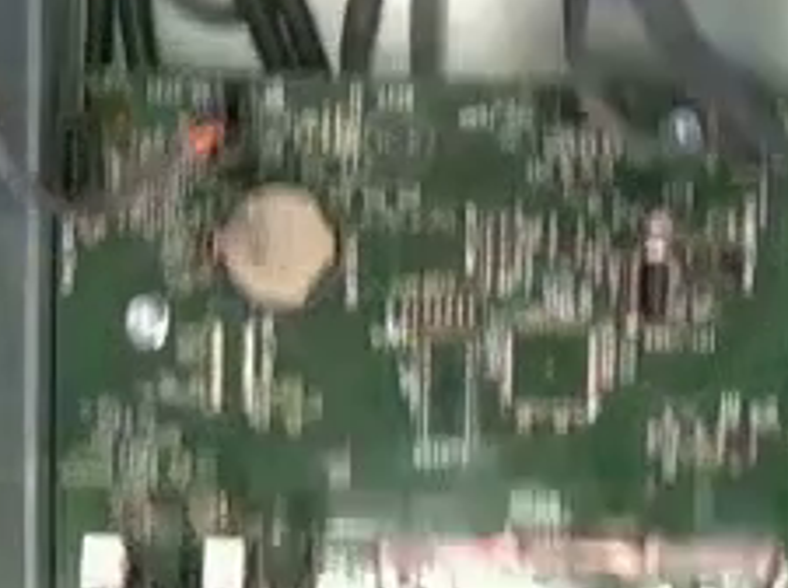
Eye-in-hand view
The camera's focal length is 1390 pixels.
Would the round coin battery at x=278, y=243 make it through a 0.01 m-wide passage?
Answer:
no
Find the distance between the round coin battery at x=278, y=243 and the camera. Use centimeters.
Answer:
24.4 cm
